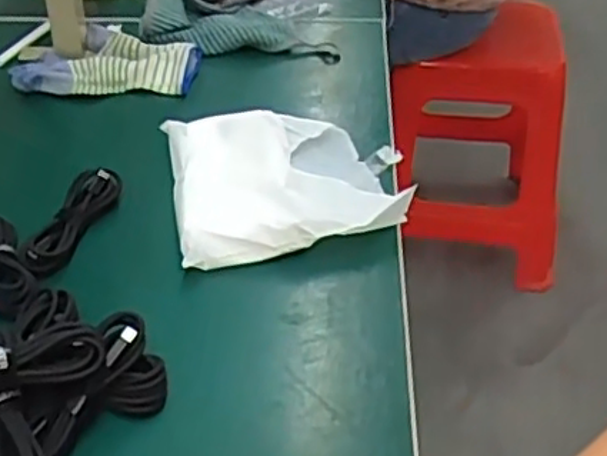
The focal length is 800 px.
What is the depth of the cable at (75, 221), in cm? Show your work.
Edge pixels: (114, 171), (29, 271)
Real size ≈ 10.0 cm
Size in the image = √((114 - 29)² + (271 - 171)²) = 131 px
Distance = focal length × real size / size in the image = 800 × 10.0 / 131 = 61.1 cm
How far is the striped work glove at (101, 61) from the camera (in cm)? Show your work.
Edge pixels: (10, 68), (199, 68)
Real size ≈ 19.2 cm
Size in the image = 199 - 10 = 189 px
Distance = focal length × real size / size in the image = 800 × 19.2 / 189 = 81.3 cm
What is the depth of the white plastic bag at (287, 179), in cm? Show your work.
Edge pixels: (177, 224), (415, 187)
Real size ≈ 19.2 cm
Size in the image = √((415 - 177)² + (224 - 187)²) = 241 px
Distance = focal length × real size / size in the image = 800 × 19.2 / 241 = 63.7 cm
